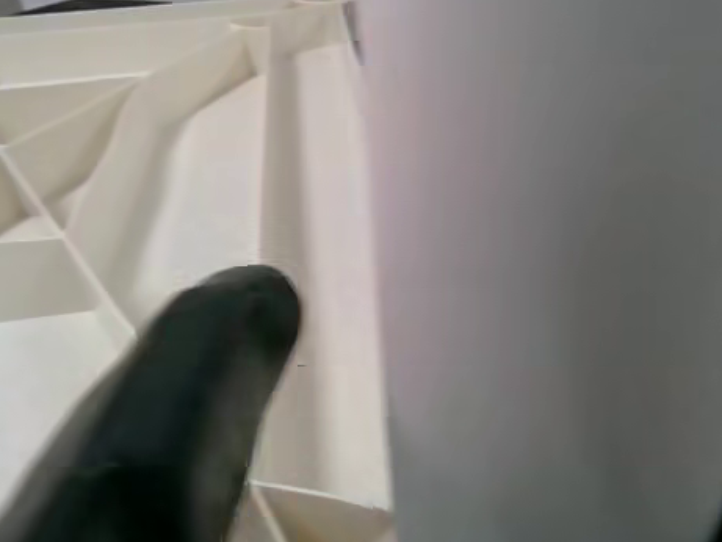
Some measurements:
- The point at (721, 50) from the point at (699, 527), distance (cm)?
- Close to 4.6 centimetres.
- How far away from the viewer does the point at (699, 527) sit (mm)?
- Its depth is about 62 millimetres.
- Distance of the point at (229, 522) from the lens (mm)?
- About 70 millimetres.
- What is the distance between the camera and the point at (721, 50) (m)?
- That's 0.044 metres.
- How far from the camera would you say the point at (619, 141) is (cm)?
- 4.8 centimetres from the camera.
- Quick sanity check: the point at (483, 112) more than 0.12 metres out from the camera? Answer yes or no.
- no
